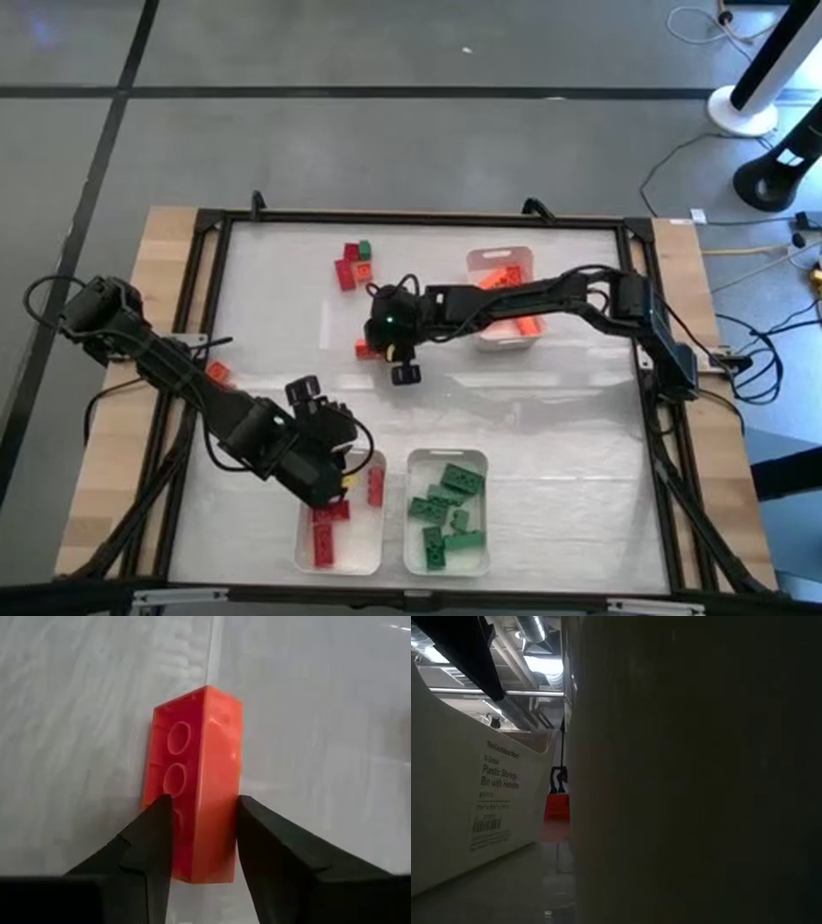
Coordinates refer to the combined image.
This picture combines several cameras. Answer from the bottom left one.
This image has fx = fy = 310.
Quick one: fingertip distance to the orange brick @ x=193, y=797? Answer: Estimated at 1.5 cm.
